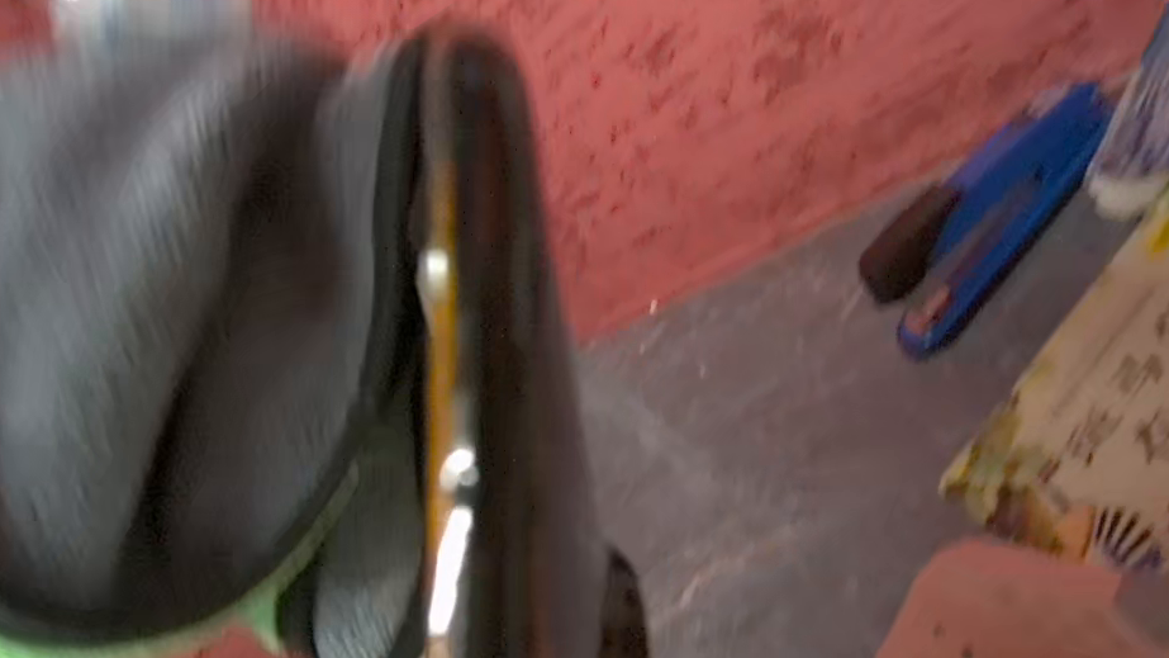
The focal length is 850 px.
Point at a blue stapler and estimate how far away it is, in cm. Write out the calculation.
Location: (977, 221)
Edges: (954, 173), (1027, 247)
Span in the image = √((1027 − 954)² + (247 − 173)²) = 104 px
Physical span ≈ 5.7 cm
Distance from the camera = focal length × physical span / span in the image = 850 × 5.7 / 104 = 46.6 cm
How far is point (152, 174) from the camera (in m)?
0.127
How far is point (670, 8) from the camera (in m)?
0.574
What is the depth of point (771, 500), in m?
0.520
